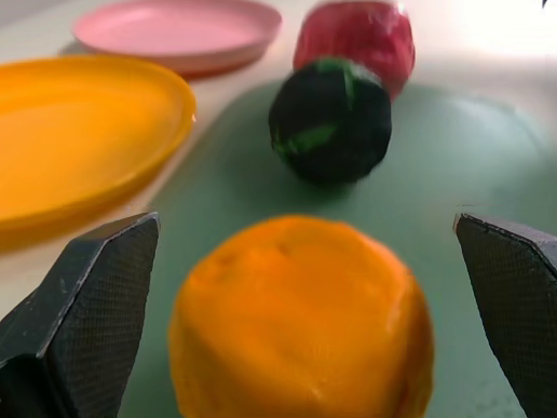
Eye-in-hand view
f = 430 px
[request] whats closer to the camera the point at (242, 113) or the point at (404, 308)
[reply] the point at (404, 308)
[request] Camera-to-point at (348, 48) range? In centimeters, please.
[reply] 24.4 centimeters
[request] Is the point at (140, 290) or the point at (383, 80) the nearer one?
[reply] the point at (140, 290)
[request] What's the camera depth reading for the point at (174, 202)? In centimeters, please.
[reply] 21.8 centimeters
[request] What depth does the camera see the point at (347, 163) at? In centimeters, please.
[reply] 20.0 centimeters
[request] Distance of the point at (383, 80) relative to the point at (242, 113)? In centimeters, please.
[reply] 9.7 centimeters
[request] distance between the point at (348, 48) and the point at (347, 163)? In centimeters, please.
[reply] 8.6 centimeters
